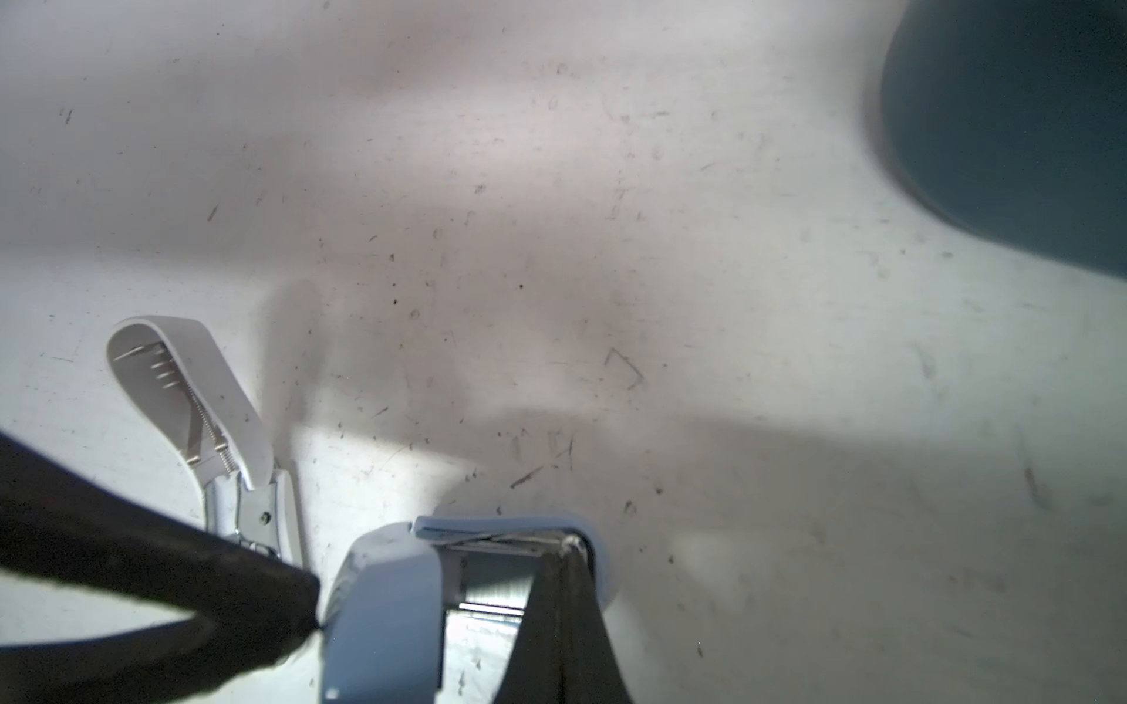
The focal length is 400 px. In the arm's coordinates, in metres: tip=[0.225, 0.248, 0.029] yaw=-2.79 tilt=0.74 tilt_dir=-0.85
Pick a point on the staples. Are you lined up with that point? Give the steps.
Staples: at (491, 585)
Going straight down, the gripper lands at: (573, 556)
Offset right in the image ~ -0.018 m
Offset up in the image ~ -0.004 m
Image right, in the arm's axes = (cos(yaw), sin(yaw)) = (cos(-2.79), sin(-2.79)) = (-0.939, -0.344)
Image up, in the arm's axes = (-sin(yaw), cos(yaw)) = (0.344, -0.939)
Move = offset right * image right + offset up * image up = -0.018 * (-0.939, -0.344) + (-0.004) * (0.344, -0.939) = (0.016, 0.010) m
Target = tip + move = (0.225, 0.248) + (0.016, 0.010) = (0.241, 0.258) m
Distance to move = sqrt(0.016**2 + 0.010**2) = 0.019 m
Lined up (within 0.02 m)? 0.019 < 0.02, so yes
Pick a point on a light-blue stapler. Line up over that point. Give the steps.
Light-blue stapler: at (384, 609)
Going straight down, the gripper lands at: (573, 556)
Offset right in the image ~ -0.016 m
Offset up in the image ~ 0.005 m, ignoring height (the point only appears below the landing spot because of the viewpoint)
Image right, in the arm's axes = (cos(yaw), sin(yaw)) = (cos(-2.79), sin(-2.79)) = (-0.939, -0.344)
Image up, in the arm's axes = (-sin(yaw), cos(yaw)) = (0.344, -0.939)
Move = offset right * image right + offset up * image up = -0.016 * (-0.939, -0.344) + 0.005 * (0.344, -0.939) = (0.017, 0.001) m
Target = tip + move = (0.225, 0.248) + (0.017, 0.001) = (0.242, 0.249) m
Distance to move = sqrt(0.017**2 + 0.001**2) = 0.017 m
Lined up before moving (within 0.02 m)? 0.017 < 0.02, so yes
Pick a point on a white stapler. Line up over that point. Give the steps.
White stapler: at (182, 402)
Going straight down, the gripper lands at: (573, 556)
Offset right in the image ~ -0.122 m
Offset up in the image ~ 0.041 m
Image right, in the arm's axes = (cos(yaw), sin(yaw)) = (cos(-2.79), sin(-2.79)) = (-0.939, -0.344)
Image up, in the arm's axes = (-sin(yaw), cos(yaw)) = (0.344, -0.939)
Move = offset right * image right + offset up * image up = -0.122 * (-0.939, -0.344) + 0.041 * (0.344, -0.939) = (0.129, 0.003) m
Target = tip + move = (0.225, 0.248) + (0.129, 0.003) = (0.354, 0.251) m
Distance to move = sqrt(0.129**2 + 0.003**2) = 0.129 m
Lined up before moving (within 0.02 m)? 0.129 >= 0.02, so no
